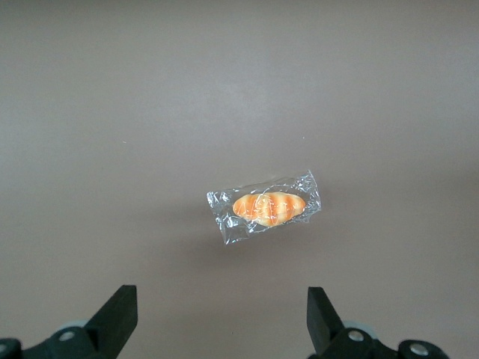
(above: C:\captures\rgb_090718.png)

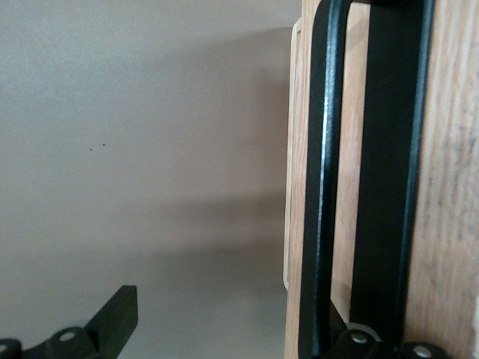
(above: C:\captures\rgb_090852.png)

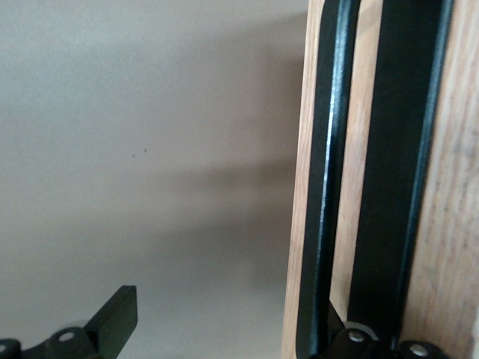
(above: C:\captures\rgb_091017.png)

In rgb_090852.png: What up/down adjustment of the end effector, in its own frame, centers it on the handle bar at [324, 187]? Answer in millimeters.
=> Up 60 mm
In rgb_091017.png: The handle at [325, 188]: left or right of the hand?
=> Right
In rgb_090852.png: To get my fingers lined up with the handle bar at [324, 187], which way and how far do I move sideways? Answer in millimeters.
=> Right 41 mm
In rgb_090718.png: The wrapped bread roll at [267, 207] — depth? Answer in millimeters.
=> 536 mm
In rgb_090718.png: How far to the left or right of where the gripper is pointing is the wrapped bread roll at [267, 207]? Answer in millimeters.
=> Right 62 mm
